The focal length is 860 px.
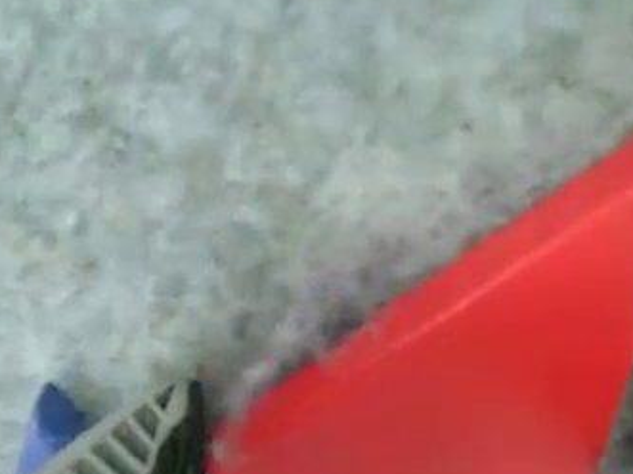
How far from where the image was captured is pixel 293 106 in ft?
0.311

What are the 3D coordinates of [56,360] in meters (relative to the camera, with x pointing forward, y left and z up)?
(0.112, 0.034, -0.016)

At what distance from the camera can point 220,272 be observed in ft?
0.346

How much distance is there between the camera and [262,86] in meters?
0.094

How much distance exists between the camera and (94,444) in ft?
0.333

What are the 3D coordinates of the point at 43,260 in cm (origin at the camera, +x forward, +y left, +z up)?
(10.5, 3.3, -0.3)

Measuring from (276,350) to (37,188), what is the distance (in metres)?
0.036

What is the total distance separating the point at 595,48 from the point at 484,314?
0.031 meters

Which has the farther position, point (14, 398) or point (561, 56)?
point (14, 398)

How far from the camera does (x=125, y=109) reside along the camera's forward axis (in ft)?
0.312

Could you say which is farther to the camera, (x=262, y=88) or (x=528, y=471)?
(x=528, y=471)

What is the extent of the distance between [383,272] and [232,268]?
1.8 cm

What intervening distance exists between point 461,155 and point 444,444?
0.039m

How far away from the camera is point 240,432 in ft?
0.372

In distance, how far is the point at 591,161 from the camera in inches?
3.86

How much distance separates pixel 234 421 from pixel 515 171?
0.050 meters

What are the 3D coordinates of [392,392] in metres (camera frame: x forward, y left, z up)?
(0.107, -0.010, -0.019)

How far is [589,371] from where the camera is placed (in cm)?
10.7

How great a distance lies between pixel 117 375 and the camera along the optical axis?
0.113 m
